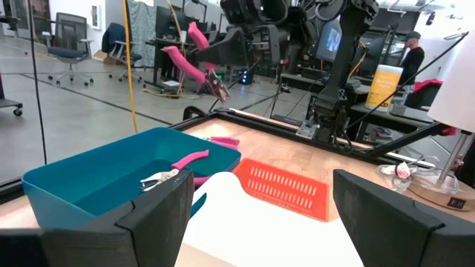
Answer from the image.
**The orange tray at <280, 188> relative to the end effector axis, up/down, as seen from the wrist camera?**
Down by 7.3in

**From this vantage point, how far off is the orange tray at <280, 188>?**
About 17.4in

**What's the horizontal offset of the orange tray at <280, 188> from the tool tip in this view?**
Right by 2.6in

